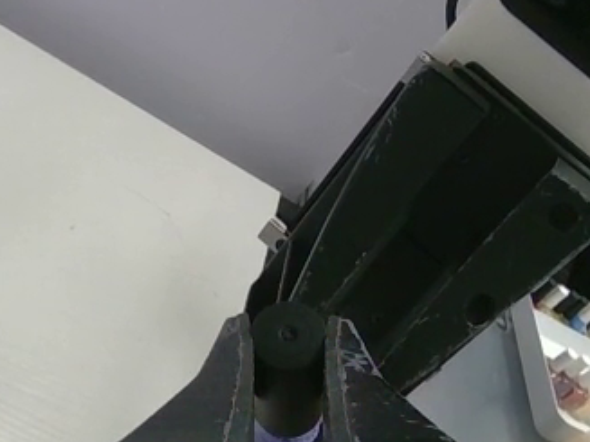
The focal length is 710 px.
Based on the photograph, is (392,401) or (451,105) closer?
(392,401)

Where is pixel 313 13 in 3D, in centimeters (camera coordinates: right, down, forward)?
(1.9, -22.0, 76.3)

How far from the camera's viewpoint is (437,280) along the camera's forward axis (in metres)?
0.199

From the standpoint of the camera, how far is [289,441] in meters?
0.152

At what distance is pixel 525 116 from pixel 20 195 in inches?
19.77

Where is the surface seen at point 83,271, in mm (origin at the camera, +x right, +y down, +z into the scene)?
(-176, 42, 590)

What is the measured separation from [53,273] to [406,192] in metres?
0.439

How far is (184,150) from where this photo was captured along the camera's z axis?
0.782 meters

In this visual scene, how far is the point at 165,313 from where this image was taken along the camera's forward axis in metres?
0.608

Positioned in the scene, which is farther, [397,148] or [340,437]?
[397,148]

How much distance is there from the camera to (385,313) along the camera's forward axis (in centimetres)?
21.0

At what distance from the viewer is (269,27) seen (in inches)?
30.60

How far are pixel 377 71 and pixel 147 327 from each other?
392 millimetres

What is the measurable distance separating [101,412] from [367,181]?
0.381 meters

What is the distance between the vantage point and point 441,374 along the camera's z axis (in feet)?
2.507

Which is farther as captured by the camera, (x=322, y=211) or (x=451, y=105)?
(x=322, y=211)

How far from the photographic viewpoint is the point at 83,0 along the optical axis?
0.779 metres

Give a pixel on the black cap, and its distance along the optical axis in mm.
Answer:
[287,341], 131 mm
